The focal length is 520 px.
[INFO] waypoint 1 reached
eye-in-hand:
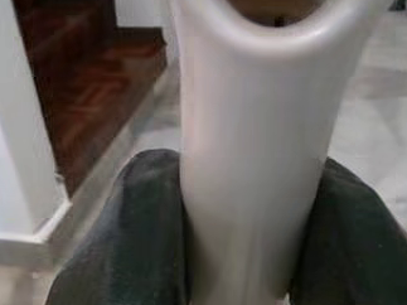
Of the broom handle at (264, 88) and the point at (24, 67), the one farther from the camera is the point at (24, 67).
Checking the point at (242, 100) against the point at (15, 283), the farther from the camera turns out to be the point at (15, 283).
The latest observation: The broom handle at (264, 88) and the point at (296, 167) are 0.014 m apart.
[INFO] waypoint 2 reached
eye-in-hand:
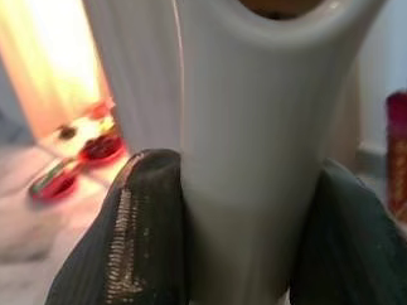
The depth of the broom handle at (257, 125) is 0.065 m.
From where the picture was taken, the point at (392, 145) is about 1.036 m away.
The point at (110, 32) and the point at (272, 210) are 0.991 m apart.
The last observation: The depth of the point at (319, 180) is 0.076 m.
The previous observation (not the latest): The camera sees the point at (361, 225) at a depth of 0.071 m.
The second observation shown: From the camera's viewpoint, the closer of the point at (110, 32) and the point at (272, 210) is the point at (272, 210).
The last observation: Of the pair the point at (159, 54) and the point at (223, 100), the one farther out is the point at (159, 54).
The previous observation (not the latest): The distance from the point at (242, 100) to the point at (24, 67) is 1.039 m.
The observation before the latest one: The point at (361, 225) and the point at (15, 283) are 1.194 m apart.
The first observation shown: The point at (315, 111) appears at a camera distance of 0.064 m.
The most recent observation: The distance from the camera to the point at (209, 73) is 0.063 m.
